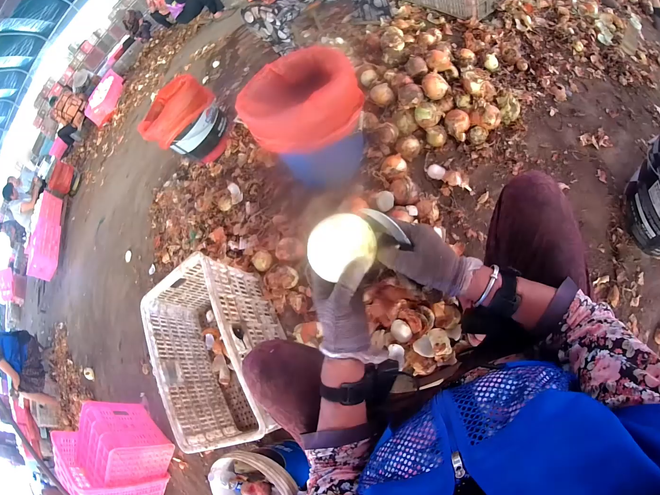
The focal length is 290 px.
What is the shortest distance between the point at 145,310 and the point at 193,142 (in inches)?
28.19

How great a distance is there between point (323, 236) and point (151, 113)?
123.0 centimetres

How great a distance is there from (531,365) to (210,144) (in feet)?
4.301

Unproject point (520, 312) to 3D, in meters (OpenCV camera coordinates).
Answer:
(0.233, 0.086, 0.298)

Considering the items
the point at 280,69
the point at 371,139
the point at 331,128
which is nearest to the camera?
the point at 331,128

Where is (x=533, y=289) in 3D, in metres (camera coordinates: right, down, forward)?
(0.247, 0.058, 0.292)

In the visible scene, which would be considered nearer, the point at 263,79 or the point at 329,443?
the point at 329,443

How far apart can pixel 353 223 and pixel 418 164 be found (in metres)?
0.616

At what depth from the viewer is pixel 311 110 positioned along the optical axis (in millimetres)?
602

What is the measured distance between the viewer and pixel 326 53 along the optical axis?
648 millimetres

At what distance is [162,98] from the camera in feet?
3.406

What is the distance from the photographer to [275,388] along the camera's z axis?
1.292 feet

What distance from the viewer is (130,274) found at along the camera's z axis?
135.7cm

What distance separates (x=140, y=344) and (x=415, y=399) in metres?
1.372

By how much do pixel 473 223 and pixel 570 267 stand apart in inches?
18.15

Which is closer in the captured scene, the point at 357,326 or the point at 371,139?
the point at 357,326

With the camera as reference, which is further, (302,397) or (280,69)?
(280,69)

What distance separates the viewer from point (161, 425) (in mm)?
1000

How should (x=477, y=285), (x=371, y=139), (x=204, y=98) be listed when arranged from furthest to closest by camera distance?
(x=204, y=98)
(x=371, y=139)
(x=477, y=285)

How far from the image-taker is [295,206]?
39.41 inches

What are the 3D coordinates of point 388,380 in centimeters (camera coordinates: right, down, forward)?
(8.3, 18.9, 37.8)

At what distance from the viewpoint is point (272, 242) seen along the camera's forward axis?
995 millimetres

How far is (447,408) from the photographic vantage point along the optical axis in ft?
0.872
